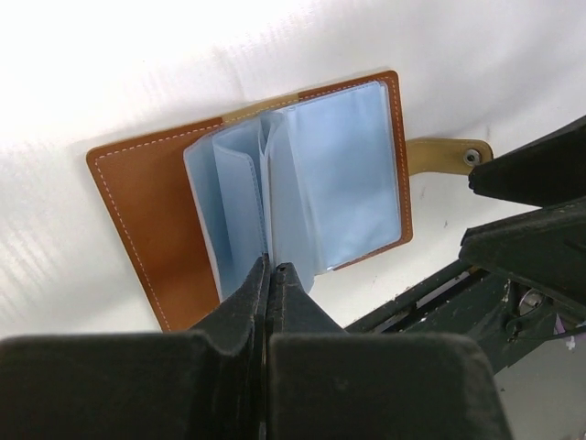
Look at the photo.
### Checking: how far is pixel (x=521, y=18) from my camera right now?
222 mm.

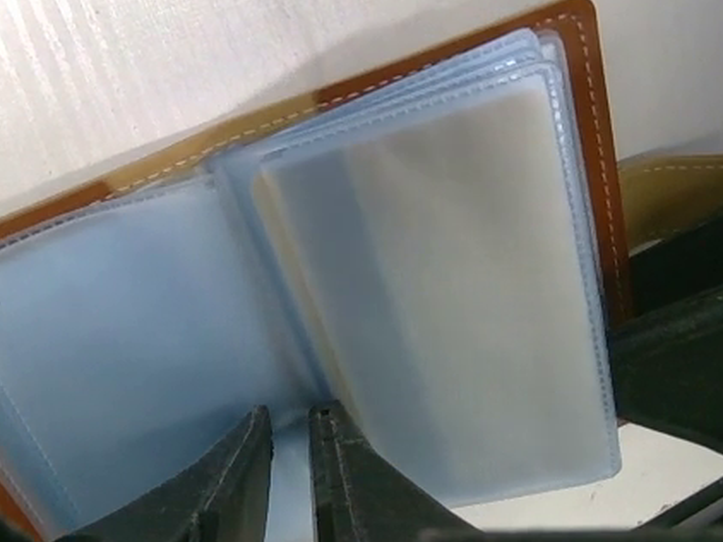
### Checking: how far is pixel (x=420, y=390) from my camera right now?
141 mm.

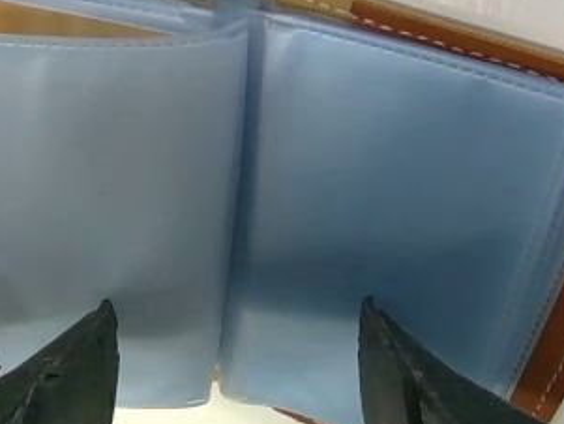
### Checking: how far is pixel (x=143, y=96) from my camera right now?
123 mm.

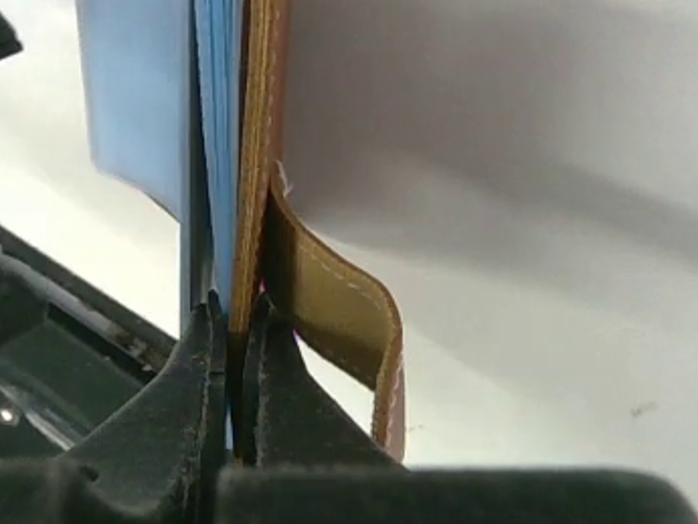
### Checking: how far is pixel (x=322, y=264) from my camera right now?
118 mm.

